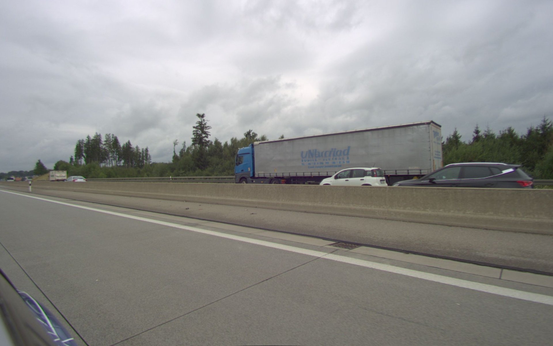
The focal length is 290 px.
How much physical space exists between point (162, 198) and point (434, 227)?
44.2 ft

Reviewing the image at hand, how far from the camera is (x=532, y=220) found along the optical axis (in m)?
5.97

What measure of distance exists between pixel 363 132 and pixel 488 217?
1221cm

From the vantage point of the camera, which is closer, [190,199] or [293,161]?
[190,199]

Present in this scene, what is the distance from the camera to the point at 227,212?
10.9 m

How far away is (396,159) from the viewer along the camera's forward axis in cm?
1687

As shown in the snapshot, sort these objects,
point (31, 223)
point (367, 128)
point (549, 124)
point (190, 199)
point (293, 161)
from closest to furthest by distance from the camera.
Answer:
point (31, 223) → point (190, 199) → point (367, 128) → point (293, 161) → point (549, 124)

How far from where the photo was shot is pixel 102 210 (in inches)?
520

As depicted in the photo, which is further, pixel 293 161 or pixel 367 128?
pixel 293 161

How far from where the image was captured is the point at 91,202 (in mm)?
17538

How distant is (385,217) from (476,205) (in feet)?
6.82

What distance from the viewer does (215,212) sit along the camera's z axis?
36.5 feet

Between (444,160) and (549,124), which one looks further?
(549,124)

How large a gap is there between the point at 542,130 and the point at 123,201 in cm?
5458

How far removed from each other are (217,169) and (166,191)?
184ft

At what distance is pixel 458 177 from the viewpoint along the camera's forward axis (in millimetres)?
15163

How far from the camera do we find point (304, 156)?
833 inches

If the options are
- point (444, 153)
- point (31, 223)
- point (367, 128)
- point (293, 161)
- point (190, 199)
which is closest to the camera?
point (31, 223)

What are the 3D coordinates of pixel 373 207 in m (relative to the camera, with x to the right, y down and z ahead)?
(2.86, 0.97, 8.14)

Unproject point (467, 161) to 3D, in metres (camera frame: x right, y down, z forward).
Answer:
(9.92, -0.50, 14.58)

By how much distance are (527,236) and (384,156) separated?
11.9 metres

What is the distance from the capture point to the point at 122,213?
12000 mm

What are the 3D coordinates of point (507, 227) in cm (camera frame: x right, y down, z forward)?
(506, 115, 618)
